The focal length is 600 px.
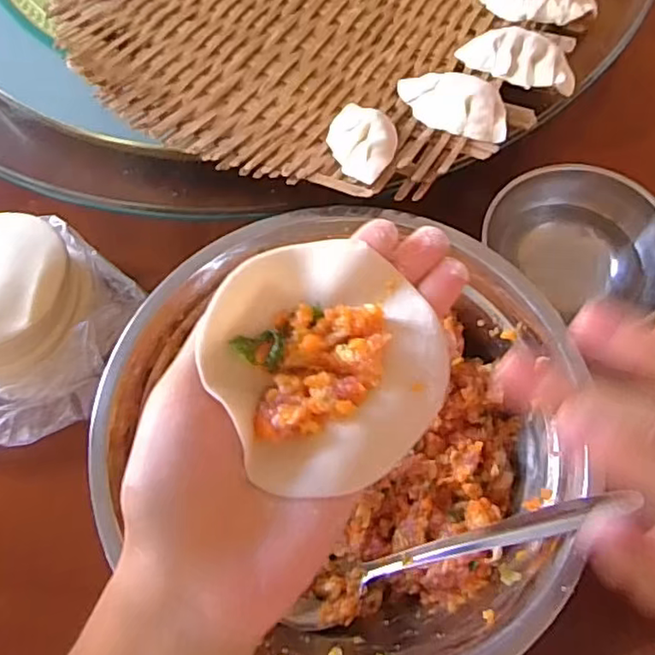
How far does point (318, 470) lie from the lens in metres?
0.190

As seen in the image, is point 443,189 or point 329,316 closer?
point 329,316

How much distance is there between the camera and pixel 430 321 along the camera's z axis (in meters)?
0.205

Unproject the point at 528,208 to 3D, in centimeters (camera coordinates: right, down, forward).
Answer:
(12.1, -7.2, 36.1)

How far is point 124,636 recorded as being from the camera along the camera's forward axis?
0.186 m

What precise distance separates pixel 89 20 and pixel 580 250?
14.21 inches

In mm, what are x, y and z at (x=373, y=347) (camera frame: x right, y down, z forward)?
(15, 6, 193)

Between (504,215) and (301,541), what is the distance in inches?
10.01

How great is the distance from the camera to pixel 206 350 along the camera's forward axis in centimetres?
19.4

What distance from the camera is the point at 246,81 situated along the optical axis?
1.292ft

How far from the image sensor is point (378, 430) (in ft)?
0.641

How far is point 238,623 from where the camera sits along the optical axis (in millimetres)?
176

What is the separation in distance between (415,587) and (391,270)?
18.6 cm

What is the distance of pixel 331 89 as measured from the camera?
392 millimetres

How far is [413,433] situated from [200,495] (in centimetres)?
7.1

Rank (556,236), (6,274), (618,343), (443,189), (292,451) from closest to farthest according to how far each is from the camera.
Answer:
(618,343) → (292,451) → (6,274) → (556,236) → (443,189)

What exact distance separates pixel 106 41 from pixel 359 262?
30.3 cm

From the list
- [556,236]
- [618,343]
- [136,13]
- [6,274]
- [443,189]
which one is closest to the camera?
[618,343]

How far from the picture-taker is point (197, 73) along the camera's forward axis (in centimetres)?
39.5

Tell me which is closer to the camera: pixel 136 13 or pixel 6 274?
pixel 6 274

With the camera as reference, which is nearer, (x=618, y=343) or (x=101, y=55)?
(x=618, y=343)

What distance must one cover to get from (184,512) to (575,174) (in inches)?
11.40

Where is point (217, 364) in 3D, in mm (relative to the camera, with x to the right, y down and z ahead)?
(-35, 12, 194)
